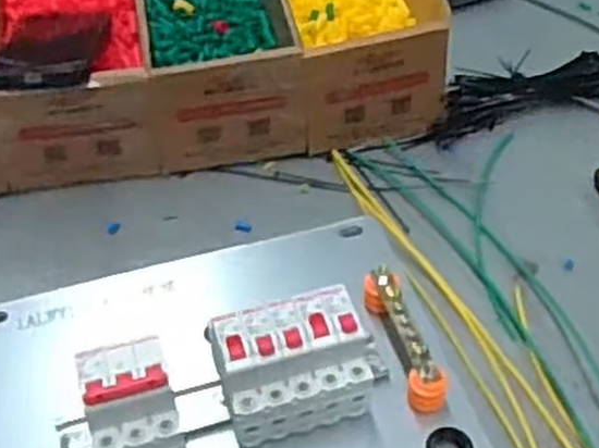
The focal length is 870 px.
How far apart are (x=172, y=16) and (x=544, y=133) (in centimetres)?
37.2

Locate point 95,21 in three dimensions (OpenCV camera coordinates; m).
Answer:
(-0.190, -0.189, 0.799)

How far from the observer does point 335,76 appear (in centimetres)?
72.0

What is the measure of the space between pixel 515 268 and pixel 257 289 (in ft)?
0.68

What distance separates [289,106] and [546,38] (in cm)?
35.0

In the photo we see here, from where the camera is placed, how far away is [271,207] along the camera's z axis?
739 mm

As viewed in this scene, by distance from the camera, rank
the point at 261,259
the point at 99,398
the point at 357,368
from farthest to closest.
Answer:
the point at 261,259, the point at 357,368, the point at 99,398

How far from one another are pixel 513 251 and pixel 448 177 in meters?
0.10

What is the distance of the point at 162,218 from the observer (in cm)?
73.0

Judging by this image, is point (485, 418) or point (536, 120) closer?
point (485, 418)

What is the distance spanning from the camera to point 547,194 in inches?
29.68

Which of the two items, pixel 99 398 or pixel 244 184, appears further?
pixel 244 184

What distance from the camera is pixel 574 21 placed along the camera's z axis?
944 mm

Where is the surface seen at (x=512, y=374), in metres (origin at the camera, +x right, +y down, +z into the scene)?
(0.150, 0.106, 0.623)

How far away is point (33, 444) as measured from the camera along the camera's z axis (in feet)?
1.86

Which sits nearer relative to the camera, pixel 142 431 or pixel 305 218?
pixel 142 431

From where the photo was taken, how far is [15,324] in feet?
2.05

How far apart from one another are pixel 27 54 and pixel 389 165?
18.04 inches

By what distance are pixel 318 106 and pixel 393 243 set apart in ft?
0.45

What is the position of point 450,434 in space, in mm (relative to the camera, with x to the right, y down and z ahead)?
(98, 137, 580)

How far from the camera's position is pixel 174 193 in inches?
29.54

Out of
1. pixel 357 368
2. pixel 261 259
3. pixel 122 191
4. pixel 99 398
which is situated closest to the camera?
pixel 99 398

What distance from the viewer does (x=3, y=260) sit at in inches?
27.13
